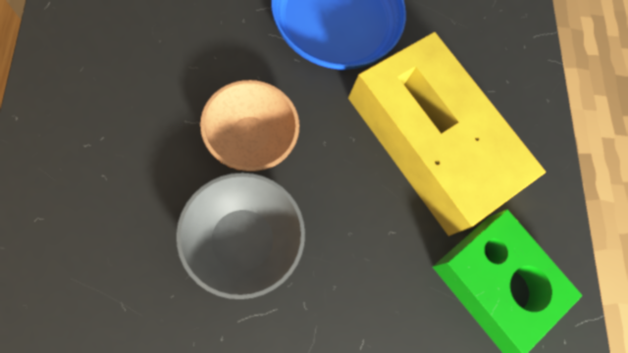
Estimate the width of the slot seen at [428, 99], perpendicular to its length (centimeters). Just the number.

2.1

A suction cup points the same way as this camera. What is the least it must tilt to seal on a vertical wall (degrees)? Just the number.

71

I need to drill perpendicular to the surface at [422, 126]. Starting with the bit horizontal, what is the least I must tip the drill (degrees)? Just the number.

90

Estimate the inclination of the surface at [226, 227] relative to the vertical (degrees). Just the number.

90

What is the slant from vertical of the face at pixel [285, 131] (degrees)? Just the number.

50

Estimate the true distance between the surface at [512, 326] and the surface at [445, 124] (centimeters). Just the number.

18.0

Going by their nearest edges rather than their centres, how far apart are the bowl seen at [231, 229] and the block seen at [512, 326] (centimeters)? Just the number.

11.9

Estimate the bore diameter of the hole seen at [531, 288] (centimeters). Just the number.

3.7

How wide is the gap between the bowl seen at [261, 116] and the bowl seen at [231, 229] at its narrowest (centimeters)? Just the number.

0.8

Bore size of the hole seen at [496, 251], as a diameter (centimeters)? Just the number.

2.1

